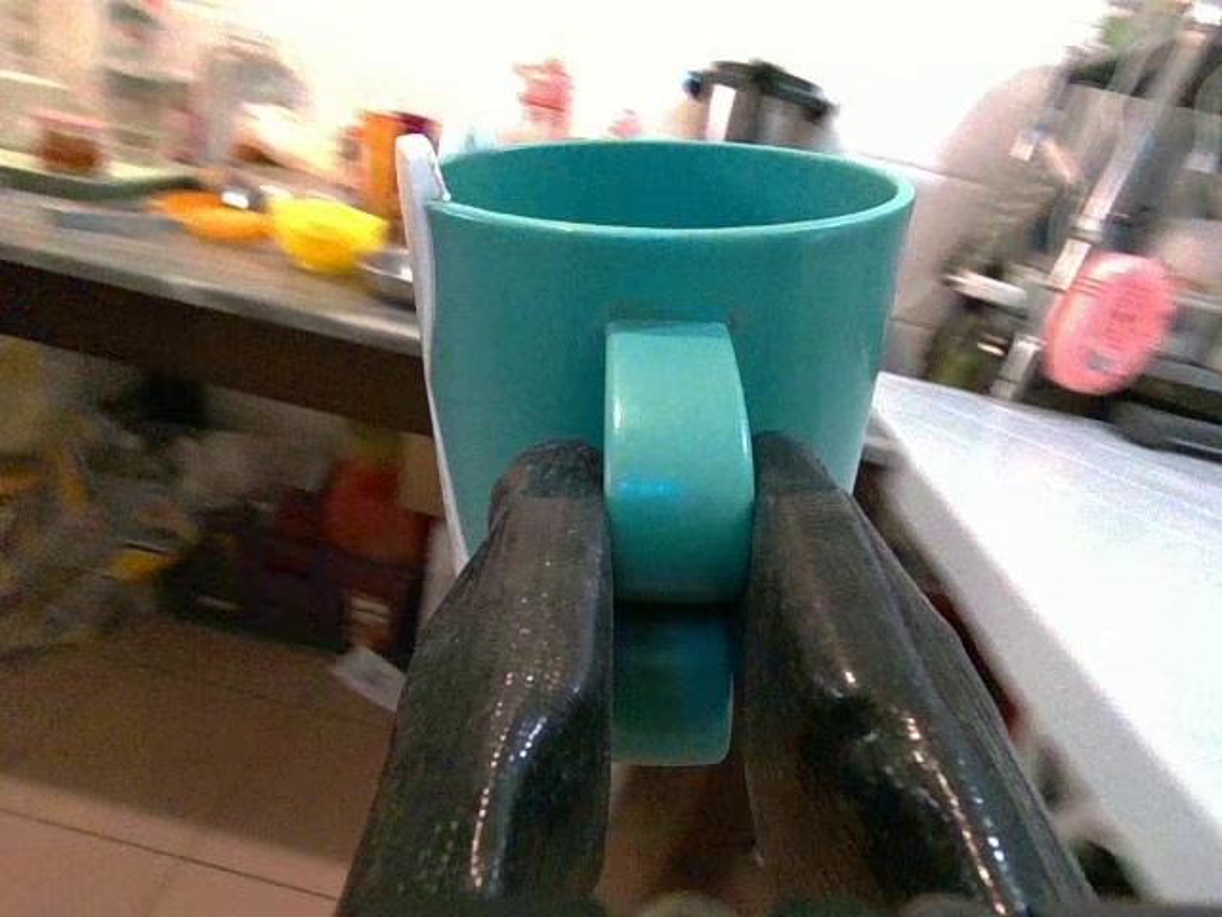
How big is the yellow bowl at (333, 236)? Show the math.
True size ~ 10.3 cm
Edges: (275, 236), (384, 236)
Size in the image = 384 - 275 = 109 px
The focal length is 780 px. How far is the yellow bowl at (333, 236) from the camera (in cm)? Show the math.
Depth = focal length * true size / size in the image = 780 * 10.3 / 109 = 73.7 cm
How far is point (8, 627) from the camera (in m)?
1.136
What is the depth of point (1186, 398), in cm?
86.2
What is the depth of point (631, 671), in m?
0.083
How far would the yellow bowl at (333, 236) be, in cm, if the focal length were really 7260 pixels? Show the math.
Depth = focal length * true size / size in the image = 7260 * 10.3 / 109 = 686.0 cm
